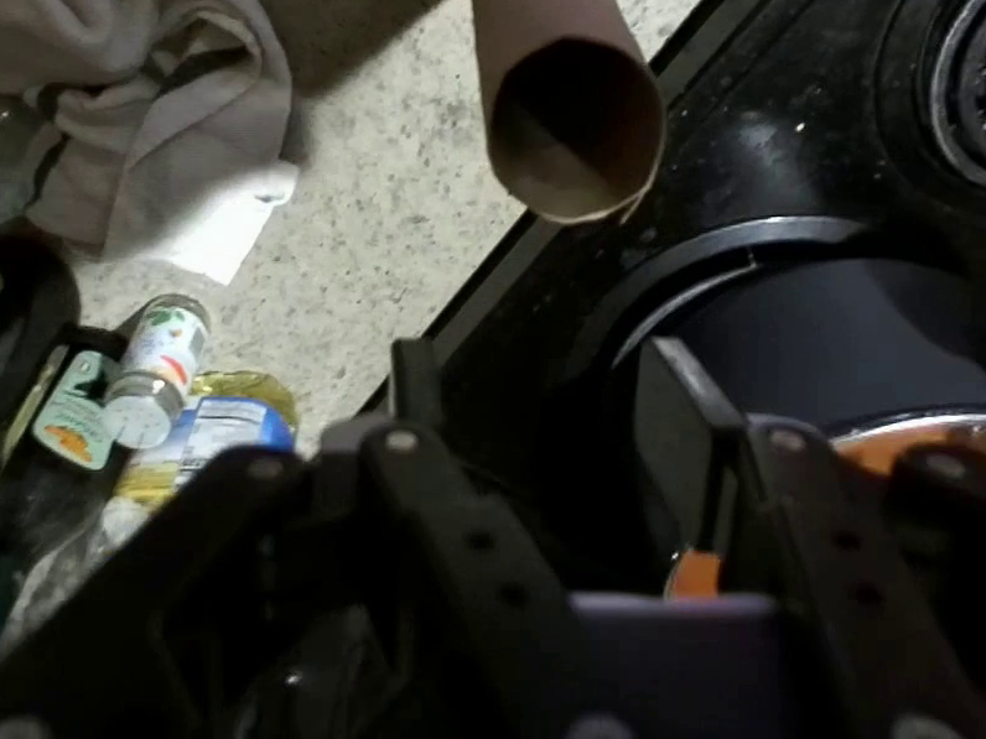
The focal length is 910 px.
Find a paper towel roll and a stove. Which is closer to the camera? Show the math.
Paper towel roll: pixel (574, 103), depth ≈ 26.1 cm
Stove: pixel (903, 68), depth ≈ 43.3 cm
Comparison: 26.1 < 43.3
Closer to the camera: paper towel roll
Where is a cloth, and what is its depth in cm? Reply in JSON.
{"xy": [89, 22], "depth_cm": 43.2}
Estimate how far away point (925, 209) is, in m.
0.482
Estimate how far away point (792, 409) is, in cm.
41.3
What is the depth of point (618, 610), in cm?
9.6
